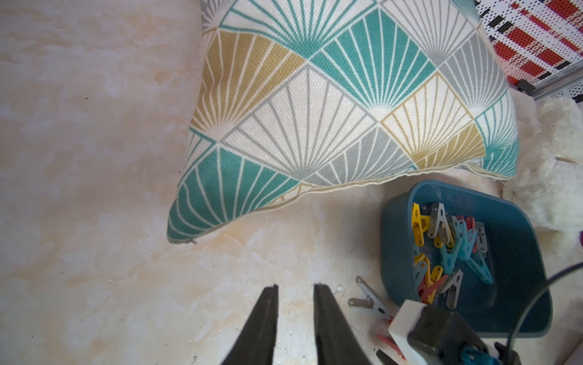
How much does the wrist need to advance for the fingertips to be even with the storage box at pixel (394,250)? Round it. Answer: Around 13 centimetres.
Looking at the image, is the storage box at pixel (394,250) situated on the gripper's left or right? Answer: Right.
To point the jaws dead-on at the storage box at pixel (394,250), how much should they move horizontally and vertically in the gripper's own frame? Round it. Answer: Right 12 centimetres / down 10 centimetres.
